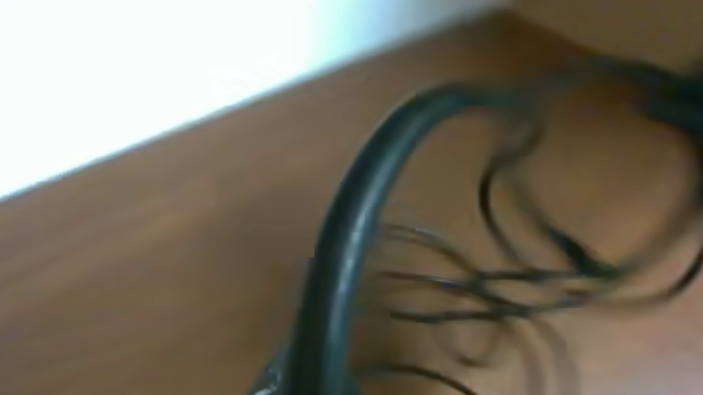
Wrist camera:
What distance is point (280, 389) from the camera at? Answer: ~73 mm
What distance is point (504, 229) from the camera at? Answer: ~584 mm
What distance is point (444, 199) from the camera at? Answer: ~607 mm
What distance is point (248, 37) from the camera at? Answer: ~614 mm
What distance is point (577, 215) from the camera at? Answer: ~616 mm
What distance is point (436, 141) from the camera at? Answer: ~686 mm
